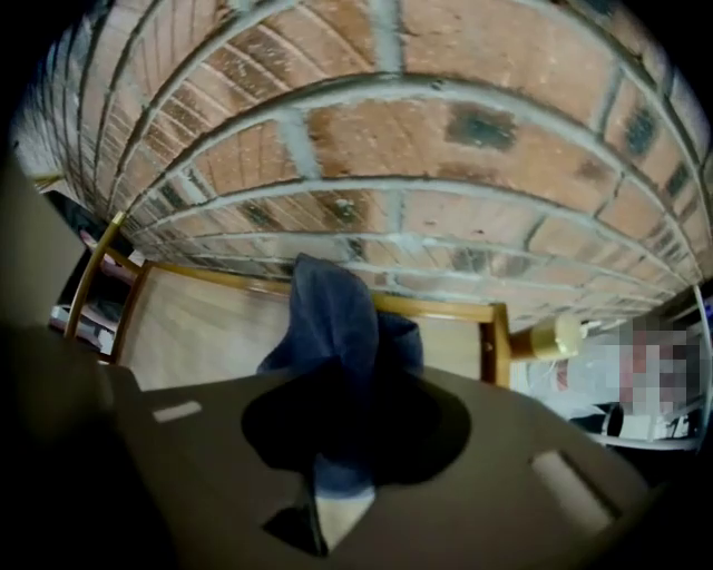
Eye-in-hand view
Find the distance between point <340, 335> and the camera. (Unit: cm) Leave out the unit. 9.5
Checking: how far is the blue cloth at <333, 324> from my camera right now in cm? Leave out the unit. 9.9
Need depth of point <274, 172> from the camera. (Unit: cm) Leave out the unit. 11.1
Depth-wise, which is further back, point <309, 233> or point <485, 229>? point <309, 233>
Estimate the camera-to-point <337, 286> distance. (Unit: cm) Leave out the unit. 10.9
